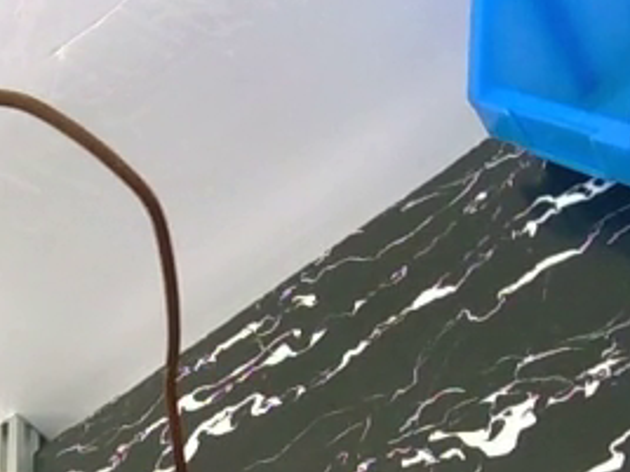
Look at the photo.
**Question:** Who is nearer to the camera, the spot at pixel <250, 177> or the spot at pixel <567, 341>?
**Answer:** spot at pixel <567, 341>

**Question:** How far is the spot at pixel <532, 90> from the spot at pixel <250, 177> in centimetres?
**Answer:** 20.9

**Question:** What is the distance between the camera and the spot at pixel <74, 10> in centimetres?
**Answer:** 62.4

